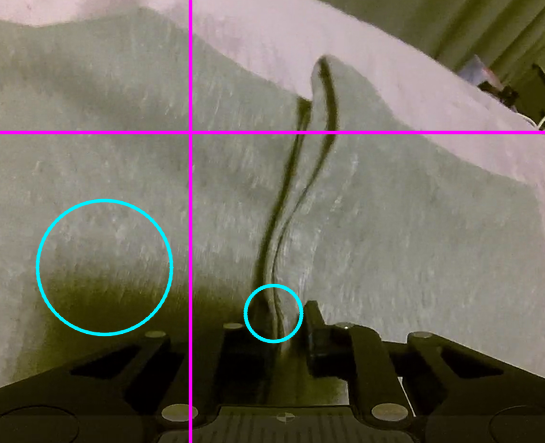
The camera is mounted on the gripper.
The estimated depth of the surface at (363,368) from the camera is 78 millimetres.
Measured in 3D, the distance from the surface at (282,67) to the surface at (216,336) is 238 millimetres.
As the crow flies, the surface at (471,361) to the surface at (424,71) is 455 millimetres.
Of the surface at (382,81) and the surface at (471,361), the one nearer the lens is the surface at (471,361).
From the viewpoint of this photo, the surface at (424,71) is 429 millimetres away.
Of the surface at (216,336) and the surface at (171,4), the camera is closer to the surface at (216,336).
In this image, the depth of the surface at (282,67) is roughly 274 millimetres.
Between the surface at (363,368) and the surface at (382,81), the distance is 337 millimetres.
